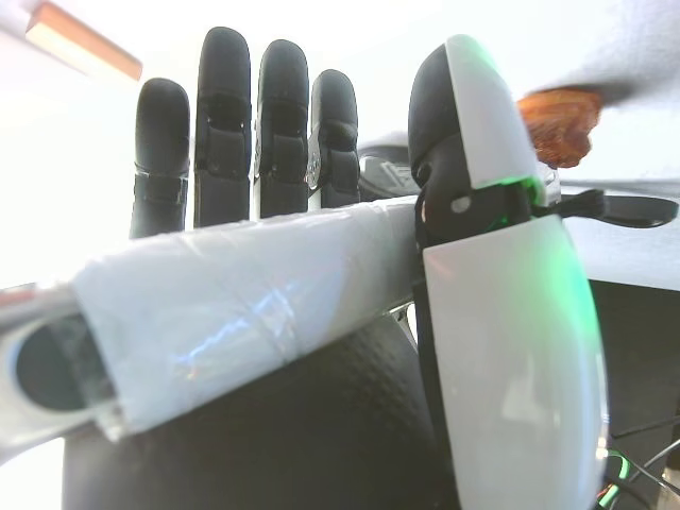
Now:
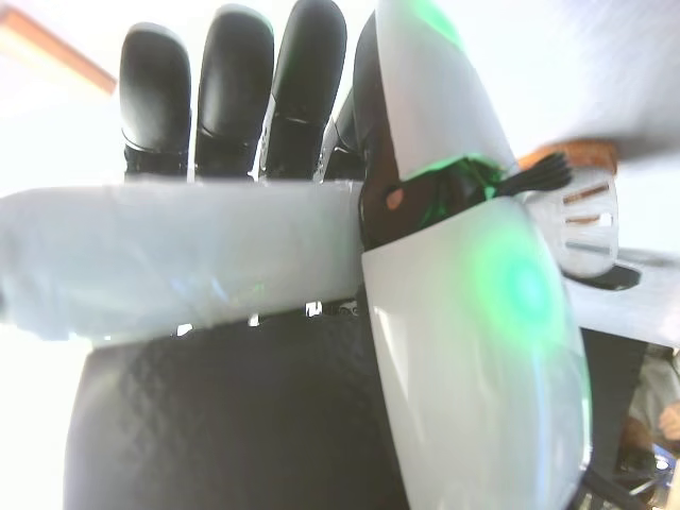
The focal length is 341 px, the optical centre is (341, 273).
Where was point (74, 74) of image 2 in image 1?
[103, 66]
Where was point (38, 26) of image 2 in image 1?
[68, 23]
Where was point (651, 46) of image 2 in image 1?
out of view
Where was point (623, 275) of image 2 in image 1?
[659, 208]
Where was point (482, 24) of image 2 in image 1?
out of view
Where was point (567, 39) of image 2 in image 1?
out of view
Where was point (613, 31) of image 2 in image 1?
out of view
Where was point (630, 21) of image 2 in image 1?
out of view
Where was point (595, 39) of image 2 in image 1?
out of view
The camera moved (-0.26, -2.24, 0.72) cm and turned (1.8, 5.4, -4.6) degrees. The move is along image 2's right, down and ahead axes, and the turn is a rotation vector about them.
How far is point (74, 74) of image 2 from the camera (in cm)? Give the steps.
In image 1: (103, 66)
Lens distortion: too large to triangulate
Depth by eye ≈ 19.5 cm
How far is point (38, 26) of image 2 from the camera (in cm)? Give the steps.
In image 1: (68, 23)
Lens distortion: too large to triangulate
Depth by eye ≈ 17.4 cm
